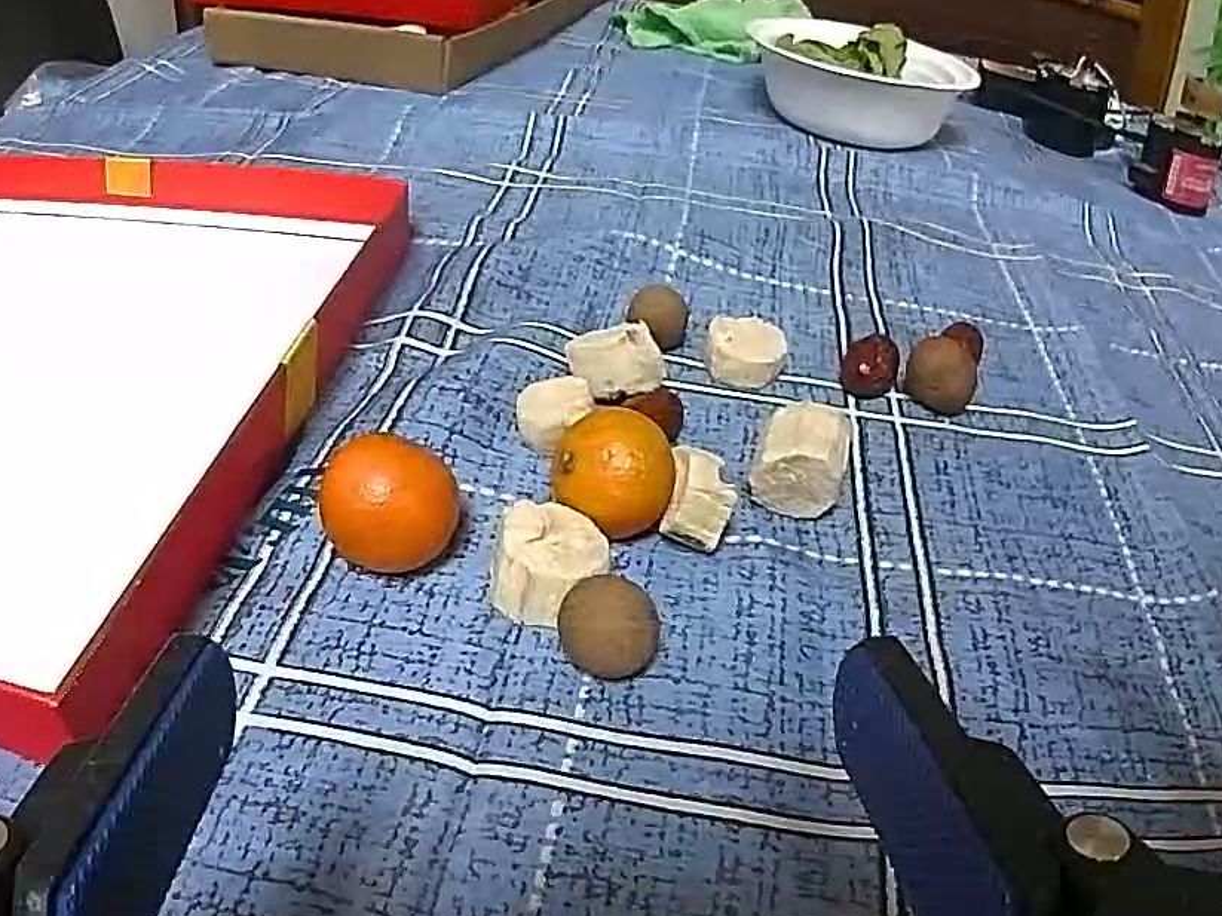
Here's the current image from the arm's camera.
To grasp the brown fruit at [608, 625], what opening width is needed?
0.9 inches or so.
Which is closer to where the photo was taken from, the brown fruit at [608, 625] or the green cloth?
The brown fruit is nearer.
At what distance from the camera does the cardboard box at [287, 42] appear?
22.7 inches.
